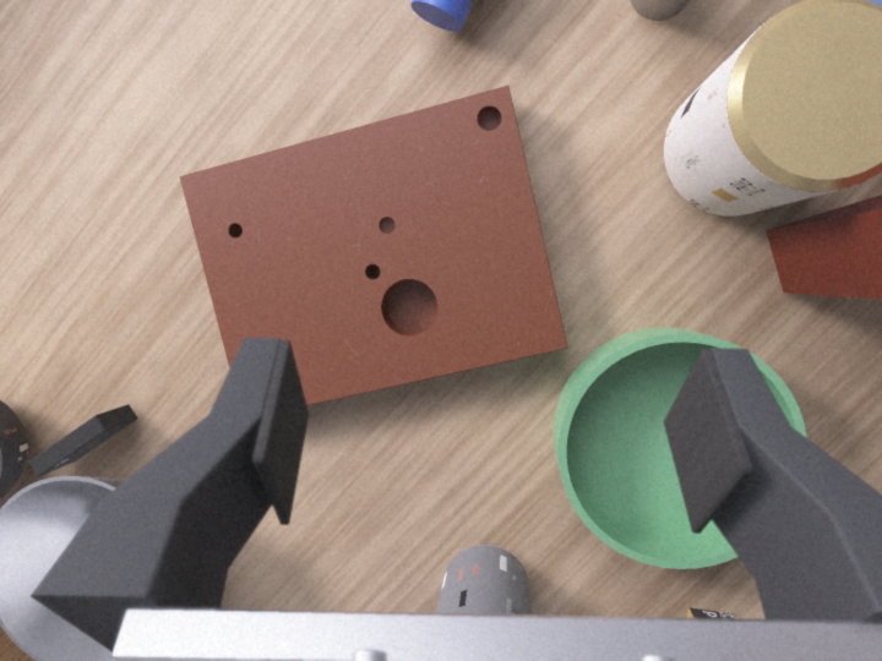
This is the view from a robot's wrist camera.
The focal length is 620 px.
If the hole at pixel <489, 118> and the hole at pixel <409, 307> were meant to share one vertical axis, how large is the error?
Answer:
0.111 meters.
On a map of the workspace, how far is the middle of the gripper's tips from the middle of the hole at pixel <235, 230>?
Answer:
0.158 meters.
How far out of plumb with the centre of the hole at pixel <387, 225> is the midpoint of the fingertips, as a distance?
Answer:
0.080 meters.
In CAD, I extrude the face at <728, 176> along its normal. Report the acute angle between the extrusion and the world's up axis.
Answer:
90 deg.
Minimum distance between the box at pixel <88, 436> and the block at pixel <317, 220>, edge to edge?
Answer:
0.081 meters.
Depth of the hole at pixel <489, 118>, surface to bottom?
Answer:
0.010 meters.
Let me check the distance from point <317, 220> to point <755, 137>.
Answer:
0.219 meters.
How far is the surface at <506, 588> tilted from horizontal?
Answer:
90 deg.
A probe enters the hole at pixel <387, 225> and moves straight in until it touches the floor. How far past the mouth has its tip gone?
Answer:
0.005 meters.
